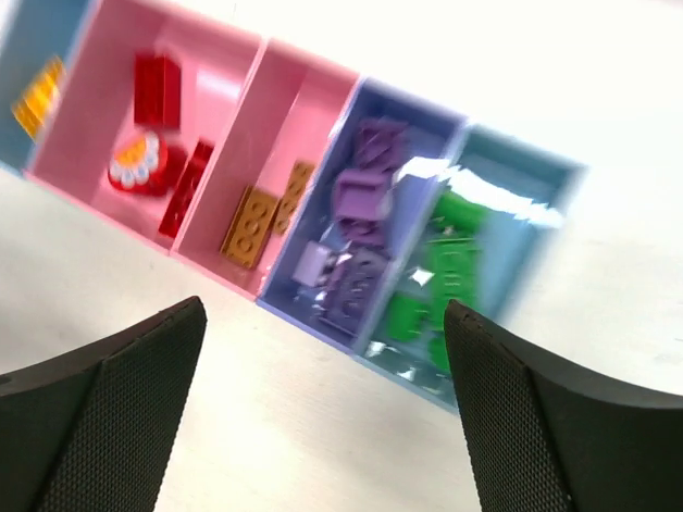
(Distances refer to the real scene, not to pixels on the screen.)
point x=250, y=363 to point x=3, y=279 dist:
11 inches
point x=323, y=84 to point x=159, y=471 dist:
11 inches
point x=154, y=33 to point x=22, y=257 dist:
10 inches
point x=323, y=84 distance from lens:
13 inches
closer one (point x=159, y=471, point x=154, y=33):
point x=159, y=471
